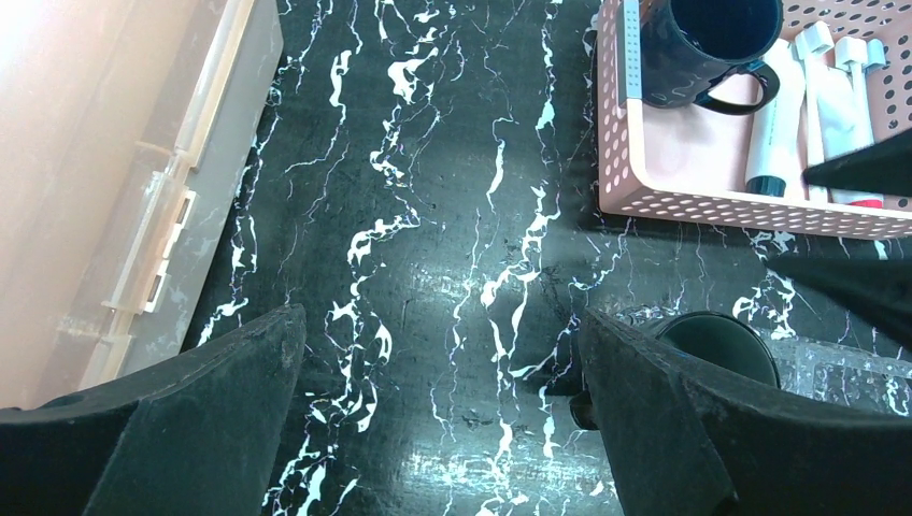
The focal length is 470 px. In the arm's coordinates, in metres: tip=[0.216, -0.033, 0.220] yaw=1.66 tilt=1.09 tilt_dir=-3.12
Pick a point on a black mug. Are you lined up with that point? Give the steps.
Black mug: pixel (708, 38)
Spot straight below the gripper: (409, 342)
Error right in the picture ≈ 0.253 m
Error up in the picture ≈ 0.258 m
Picture right, in the arm's axes = (cos(yaw), sin(yaw)) = (cos(1.66), sin(1.66)) = (-0.089, 0.996)
Picture up, in the arm's axes = (-sin(yaw), cos(yaw)) = (-0.996, -0.089)
Move = error right × picture right + error up × picture up = 0.253 × (-0.089, 0.996) + 0.258 × (-0.996, -0.089) = (-0.279, 0.229) m
Goal = tip + move = (0.216, -0.033) + (-0.279, 0.229) = (-0.063, 0.196) m
Distance to move = √((-0.279)² + 0.229²) = 0.361 m
Lined up (within 0.02 m)? 0.361 ≥ 0.02, so no
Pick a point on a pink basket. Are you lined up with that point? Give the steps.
Pink basket: pixel (672, 151)
Spot straight below the gripper: (409, 342)
Error right in the picture ≈ 0.228 m
Error up in the picture ≈ 0.164 m
Picture right, in the arm's axes = (cos(yaw), sin(yaw)) = (cos(1.66), sin(1.66)) = (-0.089, 0.996)
Picture up, in the arm's axes = (-sin(yaw), cos(yaw)) = (-0.996, -0.089)
Move = error right × picture right + error up × picture up = 0.228 × (-0.089, 0.996) + 0.164 × (-0.996, -0.089) = (-0.184, 0.212) m
Goal = tip + move = (0.216, -0.033) + (-0.184, 0.212) = (0.032, 0.179) m
Distance to move = √((-0.184)² + 0.212²) = 0.281 m
Lined up (within 0.02 m)? 0.281 ≥ 0.02, so no
